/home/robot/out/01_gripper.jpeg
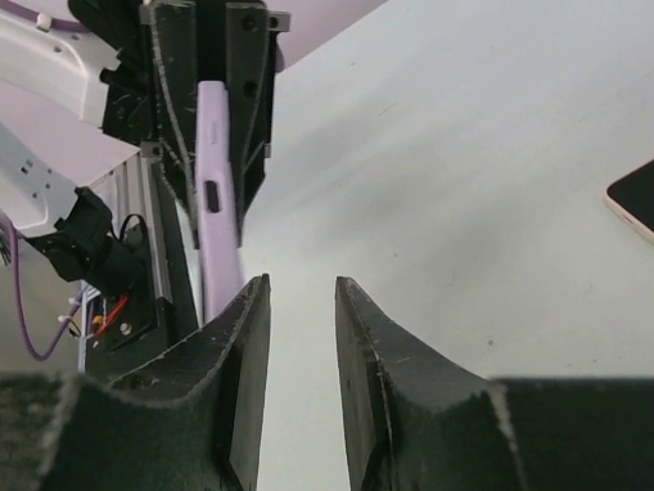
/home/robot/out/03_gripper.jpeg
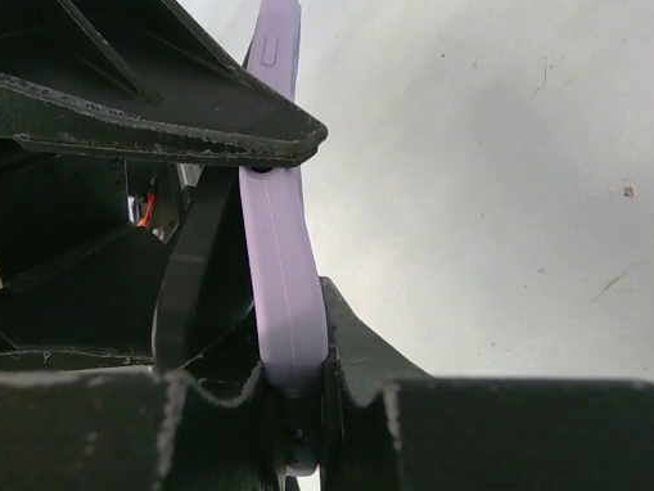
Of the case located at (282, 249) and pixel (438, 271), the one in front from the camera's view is the case located at (282, 249).
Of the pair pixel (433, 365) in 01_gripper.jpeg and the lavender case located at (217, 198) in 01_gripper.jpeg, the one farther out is the lavender case located at (217, 198) in 01_gripper.jpeg.
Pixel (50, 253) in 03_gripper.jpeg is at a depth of 17 centimeters.
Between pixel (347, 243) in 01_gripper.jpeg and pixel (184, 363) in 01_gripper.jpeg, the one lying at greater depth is pixel (347, 243) in 01_gripper.jpeg.
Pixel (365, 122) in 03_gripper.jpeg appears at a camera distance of 32 centimeters.
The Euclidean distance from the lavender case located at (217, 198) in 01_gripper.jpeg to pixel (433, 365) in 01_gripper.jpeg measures 15 centimeters.
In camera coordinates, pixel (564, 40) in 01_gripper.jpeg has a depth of 55 centimeters.
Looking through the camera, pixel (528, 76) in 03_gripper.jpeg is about 24 centimeters away.
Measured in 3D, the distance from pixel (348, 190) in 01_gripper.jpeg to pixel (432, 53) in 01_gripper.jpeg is 23 centimeters.
